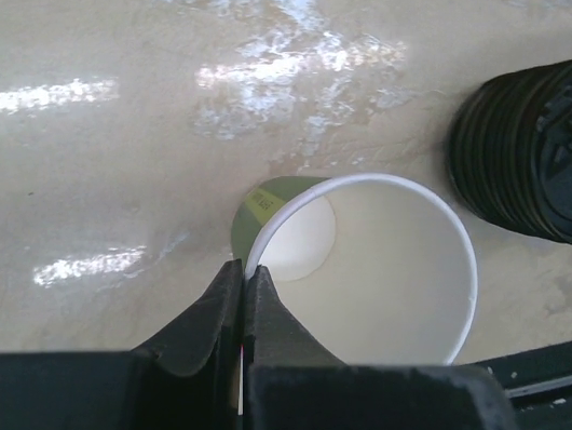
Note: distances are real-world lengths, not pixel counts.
direct distance the spot at x=422, y=110–the spot at x=351, y=239: 9.5 cm
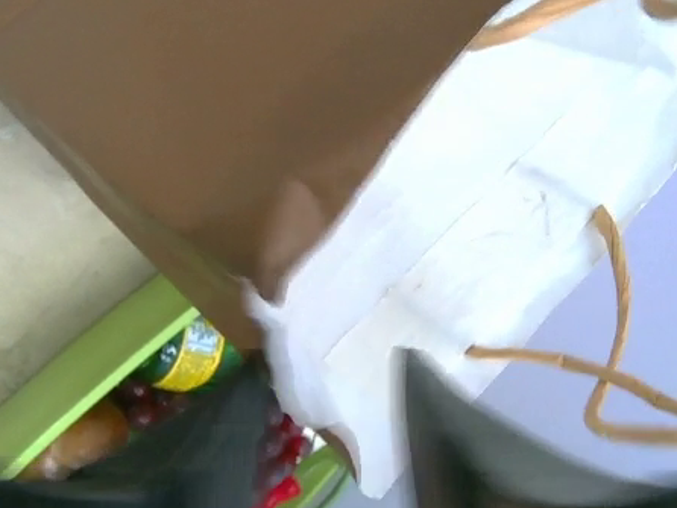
direct distance the spot at x=151, y=414–the spot at x=44, y=155: 18.4 cm
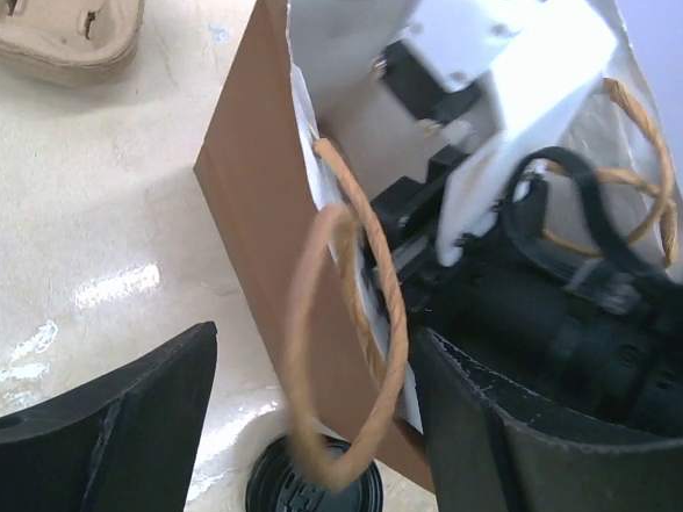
direct distance the spot at x=225, y=351–the spot at x=234, y=224: 10.6 cm
